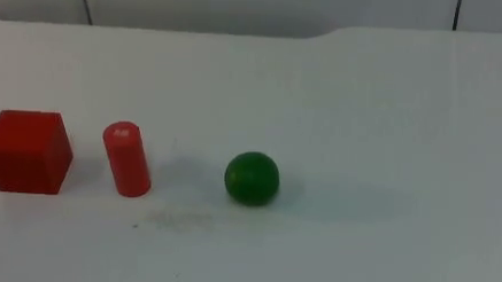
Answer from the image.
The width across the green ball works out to 4 cm.
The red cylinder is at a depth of 54 cm.
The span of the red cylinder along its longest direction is 6 cm.
